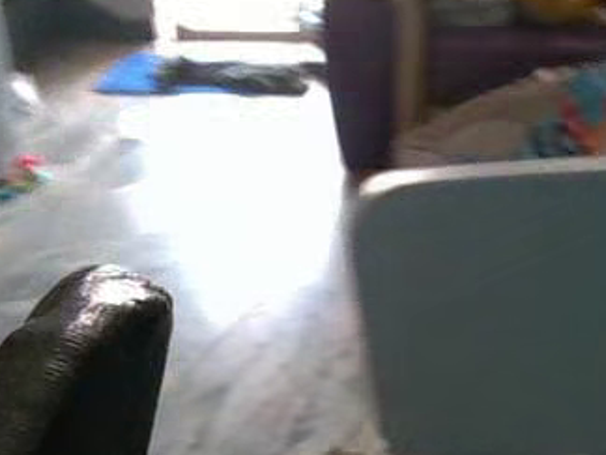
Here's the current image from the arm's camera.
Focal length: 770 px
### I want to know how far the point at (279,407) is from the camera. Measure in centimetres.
117.7 cm

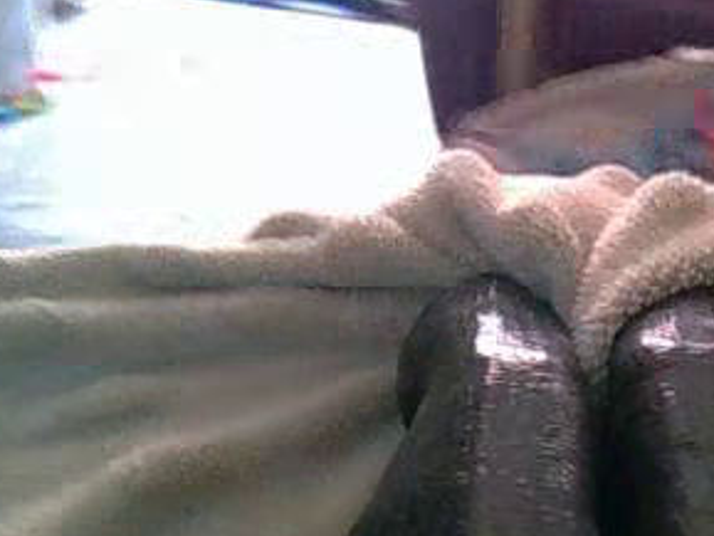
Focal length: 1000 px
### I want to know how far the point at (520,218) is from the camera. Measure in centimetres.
10.0 cm

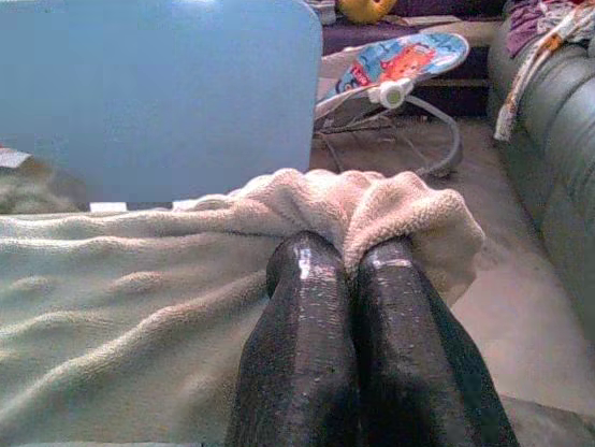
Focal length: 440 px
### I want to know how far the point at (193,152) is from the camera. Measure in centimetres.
43.9 cm

